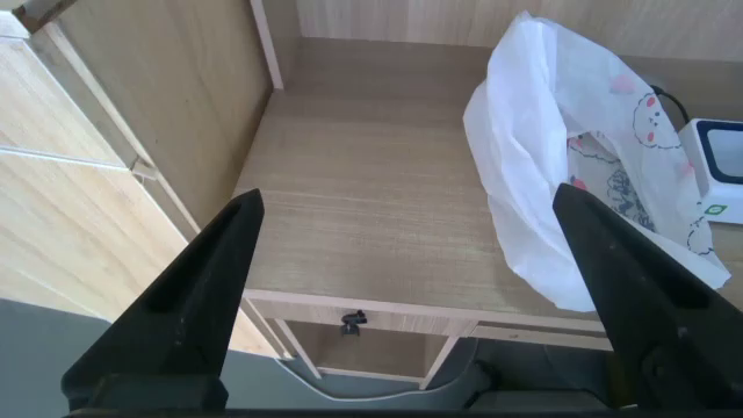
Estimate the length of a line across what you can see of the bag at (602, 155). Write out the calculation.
True span ≈ 22.5 cm
Edges: (488, 195), (675, 131)
Span in the image = √((675 − 488)² + (195 − 131)²) = 198 px
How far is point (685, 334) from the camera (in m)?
0.073
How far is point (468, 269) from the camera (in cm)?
42.3
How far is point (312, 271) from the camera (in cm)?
42.2
